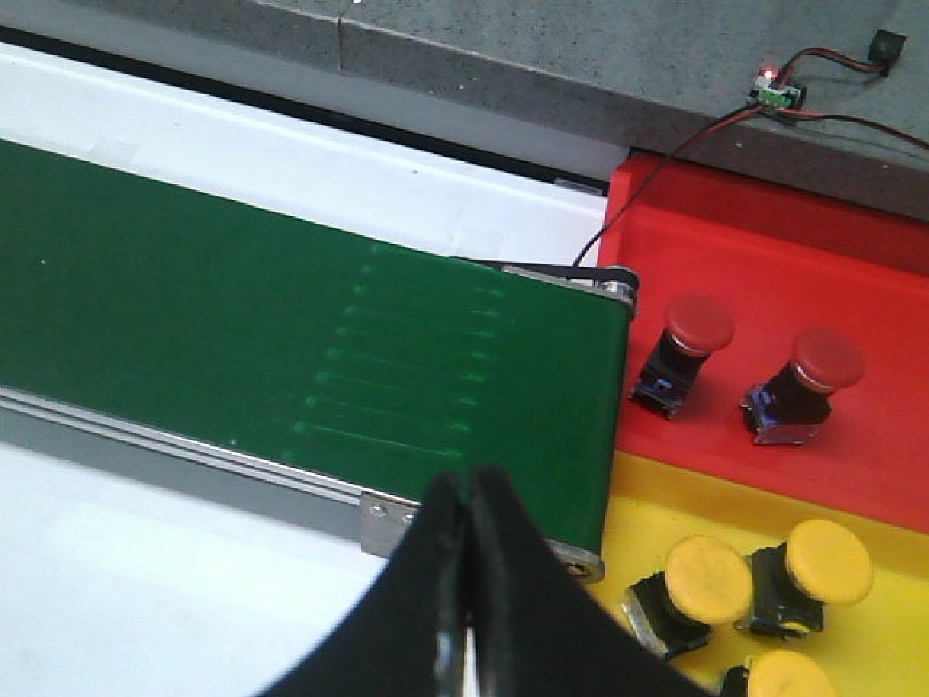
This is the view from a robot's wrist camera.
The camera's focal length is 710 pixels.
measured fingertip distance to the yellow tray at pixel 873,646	0.357 metres
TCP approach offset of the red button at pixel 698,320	0.270 metres
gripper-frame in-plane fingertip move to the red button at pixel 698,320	right by 0.125 metres / down by 0.060 metres
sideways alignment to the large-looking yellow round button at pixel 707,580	right by 0.101 metres
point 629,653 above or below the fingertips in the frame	below
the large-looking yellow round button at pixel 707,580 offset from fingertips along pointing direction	0.152 metres
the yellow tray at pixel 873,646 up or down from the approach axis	down
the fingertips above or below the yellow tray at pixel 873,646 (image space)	above
